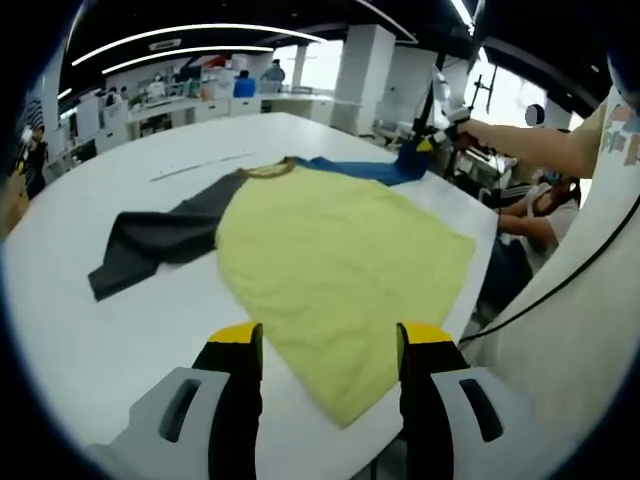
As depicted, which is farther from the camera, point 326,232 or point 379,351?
point 326,232

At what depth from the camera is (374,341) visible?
181mm

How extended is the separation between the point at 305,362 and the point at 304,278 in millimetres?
93

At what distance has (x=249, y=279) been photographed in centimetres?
21.1

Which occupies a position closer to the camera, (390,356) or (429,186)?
(390,356)

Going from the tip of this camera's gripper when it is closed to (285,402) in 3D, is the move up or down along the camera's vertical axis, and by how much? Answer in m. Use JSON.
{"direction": "down", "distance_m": 0.081}

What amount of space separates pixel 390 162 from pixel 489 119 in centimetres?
372.3

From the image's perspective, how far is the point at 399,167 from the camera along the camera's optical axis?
0.550m

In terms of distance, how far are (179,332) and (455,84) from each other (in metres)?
4.791

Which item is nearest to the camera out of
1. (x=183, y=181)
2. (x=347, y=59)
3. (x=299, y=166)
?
(x=183, y=181)

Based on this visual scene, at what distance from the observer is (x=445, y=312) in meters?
0.216

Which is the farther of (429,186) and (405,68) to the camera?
(405,68)

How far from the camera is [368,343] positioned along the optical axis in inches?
7.05

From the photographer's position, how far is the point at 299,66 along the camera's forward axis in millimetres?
4088

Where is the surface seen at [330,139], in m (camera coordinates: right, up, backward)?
(0.006, 0.337, -0.682)

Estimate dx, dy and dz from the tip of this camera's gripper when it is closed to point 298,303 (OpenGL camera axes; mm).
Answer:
(-27, -15, -77)

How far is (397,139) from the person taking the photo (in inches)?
95.23

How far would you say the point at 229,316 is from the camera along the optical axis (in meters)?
0.176

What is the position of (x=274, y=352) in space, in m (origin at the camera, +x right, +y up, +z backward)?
(-0.047, -0.100, -0.161)

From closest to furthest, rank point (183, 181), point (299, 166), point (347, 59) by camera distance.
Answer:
point (183, 181)
point (299, 166)
point (347, 59)

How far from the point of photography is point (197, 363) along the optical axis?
0.205 feet

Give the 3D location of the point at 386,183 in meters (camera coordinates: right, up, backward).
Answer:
(0.131, 0.121, -0.460)

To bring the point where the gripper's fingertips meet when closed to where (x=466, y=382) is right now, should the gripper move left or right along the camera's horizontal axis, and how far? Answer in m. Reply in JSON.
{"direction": "right", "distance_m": 0.052}

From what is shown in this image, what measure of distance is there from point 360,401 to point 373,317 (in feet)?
0.288

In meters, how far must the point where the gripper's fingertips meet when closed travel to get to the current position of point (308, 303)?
0.082

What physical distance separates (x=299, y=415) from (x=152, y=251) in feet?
0.776

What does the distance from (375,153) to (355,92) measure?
361.7 cm
